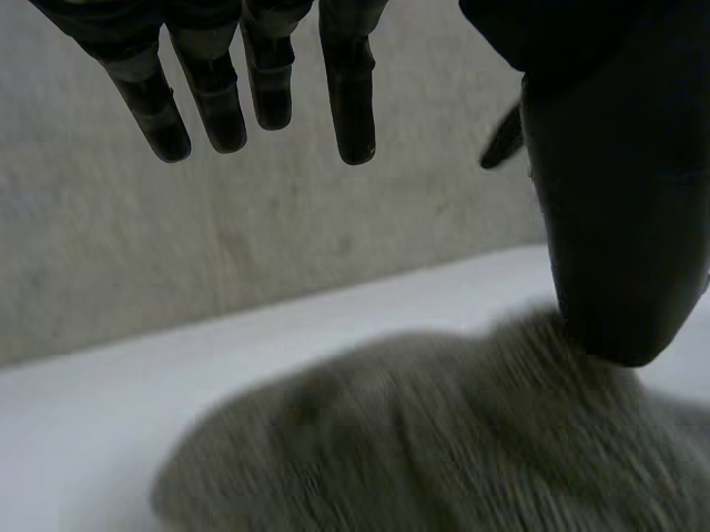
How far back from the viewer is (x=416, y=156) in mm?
821

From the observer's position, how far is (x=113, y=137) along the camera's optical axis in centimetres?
54.1

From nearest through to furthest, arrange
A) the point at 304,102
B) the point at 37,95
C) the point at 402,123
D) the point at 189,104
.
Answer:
the point at 37,95 < the point at 189,104 < the point at 304,102 < the point at 402,123

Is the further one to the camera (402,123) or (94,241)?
(402,123)

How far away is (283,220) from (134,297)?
242mm

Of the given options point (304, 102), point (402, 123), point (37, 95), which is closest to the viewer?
point (37, 95)

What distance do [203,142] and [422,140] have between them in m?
0.41

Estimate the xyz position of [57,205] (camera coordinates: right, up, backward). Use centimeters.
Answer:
(-35.8, 7.7, -51.7)

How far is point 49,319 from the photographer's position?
0.53 m

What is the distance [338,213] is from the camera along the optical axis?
2.447ft

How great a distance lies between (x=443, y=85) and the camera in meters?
0.83

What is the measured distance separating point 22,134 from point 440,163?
660mm

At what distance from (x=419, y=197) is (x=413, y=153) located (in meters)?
0.08

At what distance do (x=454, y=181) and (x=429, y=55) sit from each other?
0.786 ft

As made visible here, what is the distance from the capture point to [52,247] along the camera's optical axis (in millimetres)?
521

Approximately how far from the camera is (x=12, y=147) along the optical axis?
1.596 ft

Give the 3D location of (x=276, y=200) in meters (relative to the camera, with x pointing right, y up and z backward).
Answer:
(-0.124, 0.109, -0.678)

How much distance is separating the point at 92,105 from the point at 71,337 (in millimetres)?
288

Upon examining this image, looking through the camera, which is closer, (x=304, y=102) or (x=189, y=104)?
(x=189, y=104)

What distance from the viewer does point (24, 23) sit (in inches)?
18.84

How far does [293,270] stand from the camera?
0.71 m

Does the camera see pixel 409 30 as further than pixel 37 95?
Yes

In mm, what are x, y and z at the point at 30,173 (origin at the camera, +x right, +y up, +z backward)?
(-376, 111, -499)
